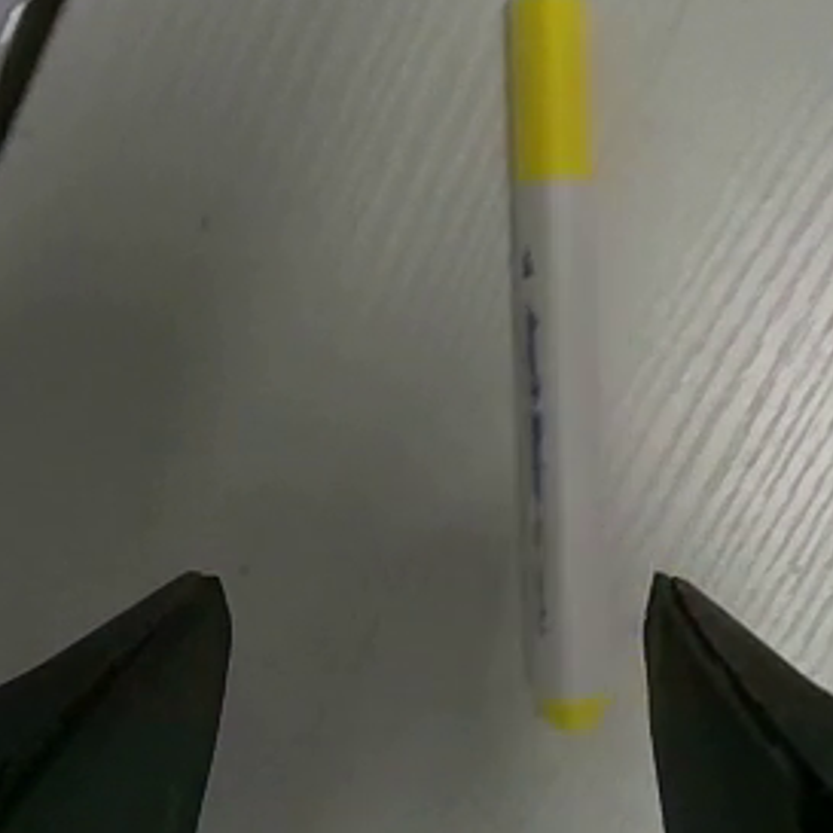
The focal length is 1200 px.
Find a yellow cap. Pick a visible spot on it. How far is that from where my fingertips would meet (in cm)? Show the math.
Where the fingertips would meet: pixel (432, 606), depth ~ 14.9 cm
Yellow cap: pixel (547, 13), depth ~ 19.4 cm
Forward = object depth - fingertip depth = 19.4 - 14.9 = 4.5 cm
Right of the fingertips ~ 1.7 cm
Down from the fingertips ~ -9.1 cm
Total distance = sqrt(forward**2 + right**2 + down**2) = sqrt(4.5**2 + 1.7**2 + (-9.1)**2) = 10.3 cm
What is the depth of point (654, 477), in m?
0.208
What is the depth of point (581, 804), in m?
0.216
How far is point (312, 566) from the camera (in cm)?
21.1
